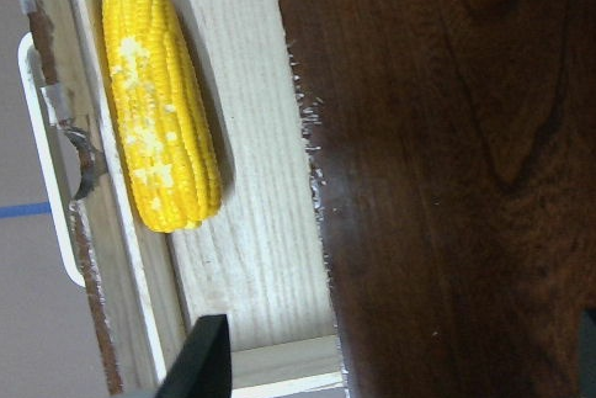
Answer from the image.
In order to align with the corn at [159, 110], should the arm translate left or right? Left.
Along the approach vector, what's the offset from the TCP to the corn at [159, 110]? 17.5 cm.
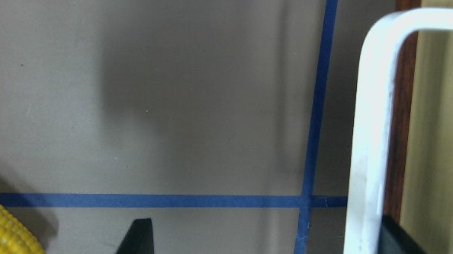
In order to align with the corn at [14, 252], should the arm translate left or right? Left.
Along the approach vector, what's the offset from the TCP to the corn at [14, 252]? 4.2 cm.
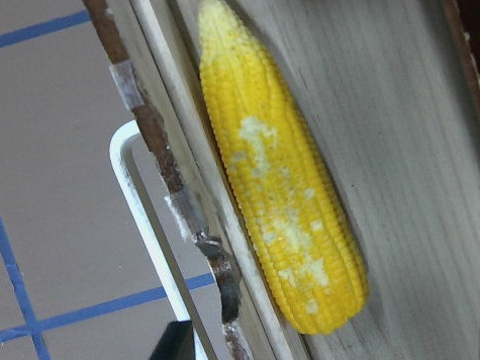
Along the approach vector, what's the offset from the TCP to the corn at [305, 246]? 7.0 cm.
